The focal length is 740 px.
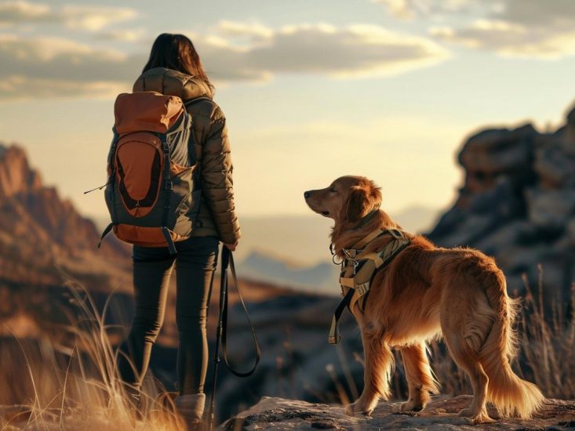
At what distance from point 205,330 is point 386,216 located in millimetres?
1557

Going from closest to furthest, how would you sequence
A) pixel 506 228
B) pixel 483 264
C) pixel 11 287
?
1. pixel 483 264
2. pixel 506 228
3. pixel 11 287

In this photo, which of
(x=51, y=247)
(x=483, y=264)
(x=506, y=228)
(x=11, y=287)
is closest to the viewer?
(x=483, y=264)

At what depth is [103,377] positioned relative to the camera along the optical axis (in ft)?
15.3

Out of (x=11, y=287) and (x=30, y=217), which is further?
(x=30, y=217)

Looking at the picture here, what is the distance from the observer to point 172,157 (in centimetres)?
489

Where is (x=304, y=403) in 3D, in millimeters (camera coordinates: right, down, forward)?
(129, 1405, 5491)

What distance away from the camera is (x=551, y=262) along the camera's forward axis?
61.6 feet

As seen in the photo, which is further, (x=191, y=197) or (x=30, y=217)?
(x=30, y=217)

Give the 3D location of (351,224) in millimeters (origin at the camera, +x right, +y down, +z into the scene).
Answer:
(471, 66, 5398)

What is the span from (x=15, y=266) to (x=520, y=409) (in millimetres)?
39289

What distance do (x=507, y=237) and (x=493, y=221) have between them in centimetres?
130

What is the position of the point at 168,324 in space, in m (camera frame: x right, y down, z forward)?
(-5.97, 5.44, 37.00)

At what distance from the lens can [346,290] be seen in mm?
5301

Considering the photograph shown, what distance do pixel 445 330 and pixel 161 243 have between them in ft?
6.34

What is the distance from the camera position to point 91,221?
5315 cm

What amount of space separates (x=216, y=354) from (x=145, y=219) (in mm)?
1080

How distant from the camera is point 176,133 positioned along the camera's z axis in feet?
16.1

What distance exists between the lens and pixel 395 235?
17.0 ft

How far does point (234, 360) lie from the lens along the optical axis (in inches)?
816

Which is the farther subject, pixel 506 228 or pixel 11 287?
pixel 11 287

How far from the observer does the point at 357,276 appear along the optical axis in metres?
5.21

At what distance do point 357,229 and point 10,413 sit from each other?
9.56ft
